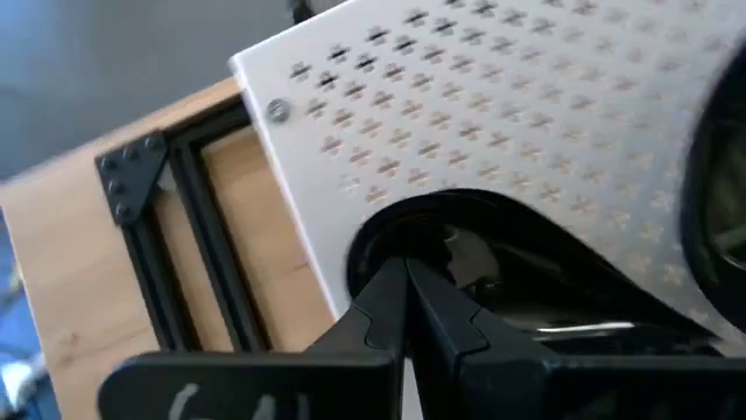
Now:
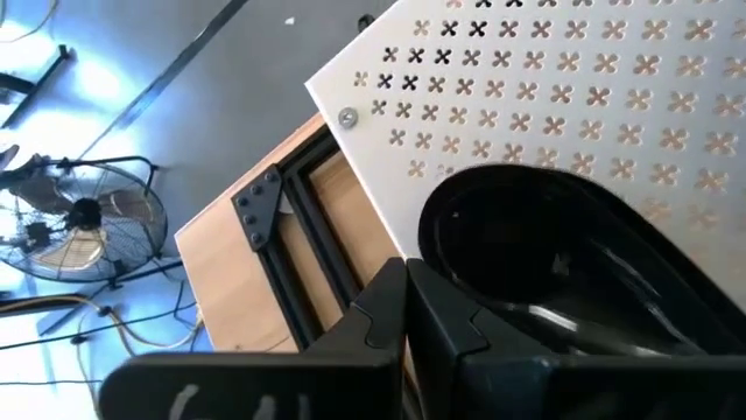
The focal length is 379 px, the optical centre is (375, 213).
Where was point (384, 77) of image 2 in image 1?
[328, 76]
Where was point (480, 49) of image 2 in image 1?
[434, 76]
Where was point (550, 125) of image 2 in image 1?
[487, 169]
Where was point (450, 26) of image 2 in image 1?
[409, 42]
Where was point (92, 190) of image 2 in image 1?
out of view
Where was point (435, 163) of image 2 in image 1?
[369, 183]
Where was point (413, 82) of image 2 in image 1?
[359, 90]
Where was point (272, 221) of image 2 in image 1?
[147, 194]
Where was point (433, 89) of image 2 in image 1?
[379, 102]
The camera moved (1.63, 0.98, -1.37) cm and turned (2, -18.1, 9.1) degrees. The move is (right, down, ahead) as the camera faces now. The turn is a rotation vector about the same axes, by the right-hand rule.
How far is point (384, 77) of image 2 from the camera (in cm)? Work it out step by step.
In image 1: (328, 76)
Lens distortion: small
With the camera's turn undone = (328, 76) rotated by (-2, 18.1, -9.1) degrees = (428, 90)
Parallax in x = 428 − 384 = 44 px
Pixels from centre = 428 − 375 = 53 px
Depth = (focal length × move right − pixels from centre × move ahead) ÷ parallax = (379 × 1.63 − 53 × (-1.37)) ÷ 44 = (617.77 − (-72.61)) ÷ 44 = 690.38 ÷ 44 = 15.7 cm
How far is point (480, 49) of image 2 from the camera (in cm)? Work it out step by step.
In image 1: (434, 76)
Lens distortion: small
With the camera's turn undone = (434, 76) rotated by (-2, 18.1, -9.1) degrees = (541, 60)
Parallax in x = 541 − 480 = 61 px
Pixels from centre = 541 − 375 = 166 px
Depth = (focal length × move right − pixels from centre × move ahead) ÷ parallax = (379 × 1.63 − 166 × (-1.37)) ÷ 61 = (617.77 − (-227.42)) ÷ 61 = 845.19 ÷ 61 = 13.9 cm
